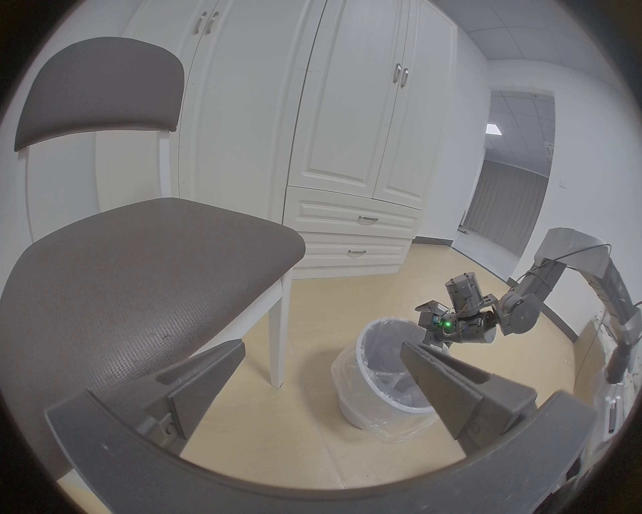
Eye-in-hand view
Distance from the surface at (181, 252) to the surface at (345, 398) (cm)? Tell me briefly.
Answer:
The surface at (181, 252) lies at a distance from the surface at (345, 398) of about 37.3 centimeters.
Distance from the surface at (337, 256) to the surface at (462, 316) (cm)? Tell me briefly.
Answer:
The surface at (337, 256) lies at a distance from the surface at (462, 316) of about 66.4 centimeters.
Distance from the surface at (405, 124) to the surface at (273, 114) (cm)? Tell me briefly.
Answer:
The surface at (405, 124) lies at a distance from the surface at (273, 114) of about 58.6 centimeters.
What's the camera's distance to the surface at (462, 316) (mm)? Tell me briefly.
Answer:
The distance from the camera to the surface at (462, 316) is 244 millimeters.
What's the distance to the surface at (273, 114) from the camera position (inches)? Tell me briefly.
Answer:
The camera sees the surface at (273, 114) at a depth of 18.7 inches.
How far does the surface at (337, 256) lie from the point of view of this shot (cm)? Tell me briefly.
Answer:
The surface at (337, 256) sits 87.8 centimeters from the camera.
